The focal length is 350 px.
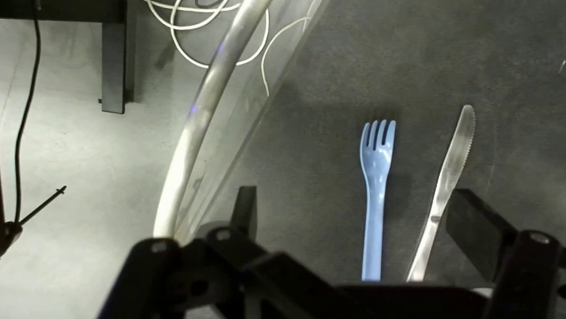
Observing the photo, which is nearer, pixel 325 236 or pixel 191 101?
pixel 325 236

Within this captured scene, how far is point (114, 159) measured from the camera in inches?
51.08

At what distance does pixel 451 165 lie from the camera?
29.8 cm

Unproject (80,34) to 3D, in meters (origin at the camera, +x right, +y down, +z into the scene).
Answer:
(-0.641, -0.398, 1.132)

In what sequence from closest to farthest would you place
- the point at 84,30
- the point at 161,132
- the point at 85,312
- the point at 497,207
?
the point at 497,207
the point at 84,30
the point at 161,132
the point at 85,312

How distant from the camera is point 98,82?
47.08 inches

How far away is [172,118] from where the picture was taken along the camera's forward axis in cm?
127.1

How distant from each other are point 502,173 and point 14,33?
130.3cm

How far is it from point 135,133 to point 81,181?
0.922 feet

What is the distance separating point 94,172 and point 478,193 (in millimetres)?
1323

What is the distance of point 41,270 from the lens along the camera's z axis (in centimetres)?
141.9

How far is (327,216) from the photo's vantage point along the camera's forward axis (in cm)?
31.0

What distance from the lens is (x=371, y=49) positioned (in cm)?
26.5

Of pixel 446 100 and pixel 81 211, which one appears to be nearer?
pixel 446 100

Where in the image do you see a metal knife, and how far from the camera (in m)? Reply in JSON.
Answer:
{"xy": [445, 180], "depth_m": 0.303}

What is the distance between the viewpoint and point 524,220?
0.318 m

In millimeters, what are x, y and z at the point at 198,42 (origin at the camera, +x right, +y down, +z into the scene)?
(-285, -397, 1200)

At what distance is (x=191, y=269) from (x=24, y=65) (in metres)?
1.282
